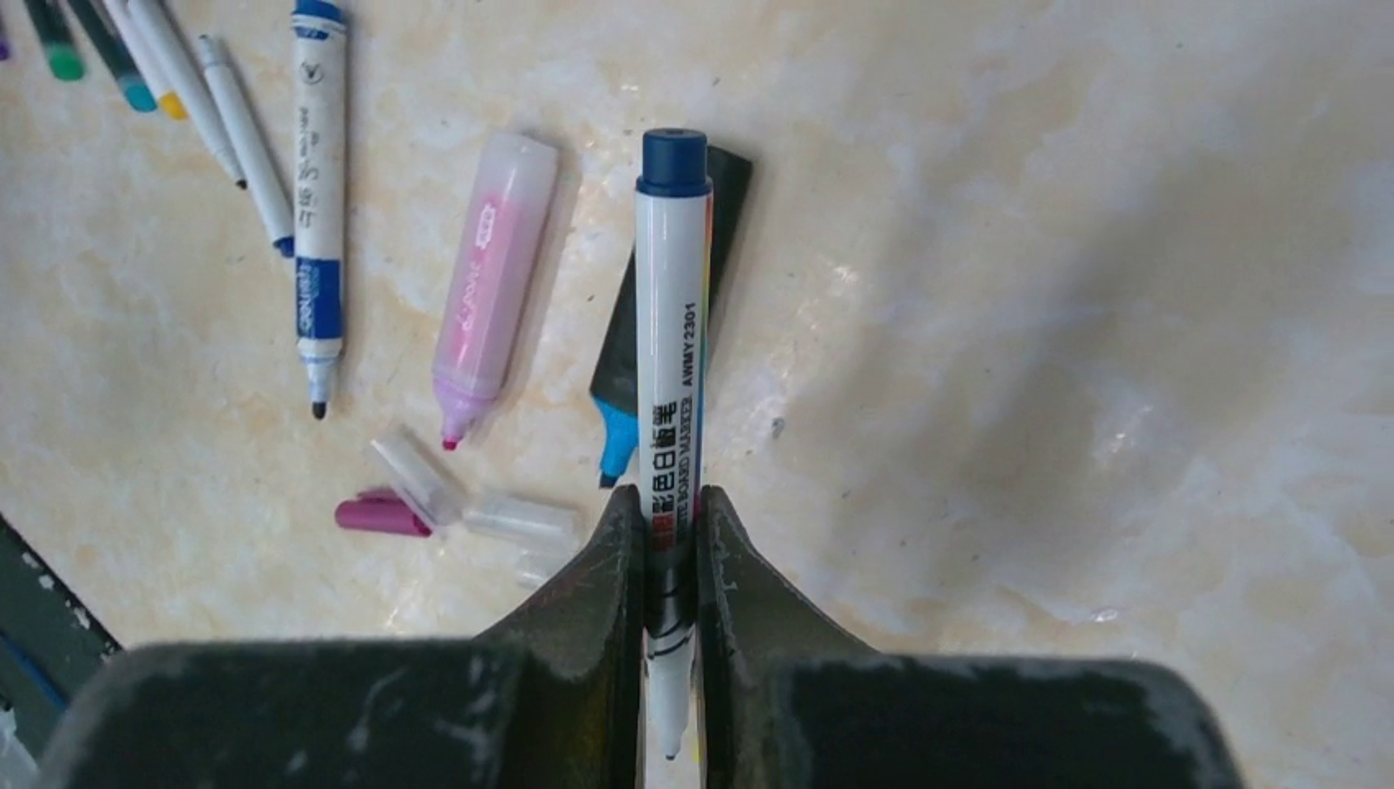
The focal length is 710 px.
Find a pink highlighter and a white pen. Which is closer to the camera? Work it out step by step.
Pink highlighter: at (515, 179), depth ~ 20.3 cm
White pen: at (263, 184), depth ~ 25.0 cm
Comparison: 20.3 < 25.0
Closer to the camera: pink highlighter
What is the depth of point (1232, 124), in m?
0.15
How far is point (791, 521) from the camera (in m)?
0.20
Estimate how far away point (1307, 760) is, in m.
0.16
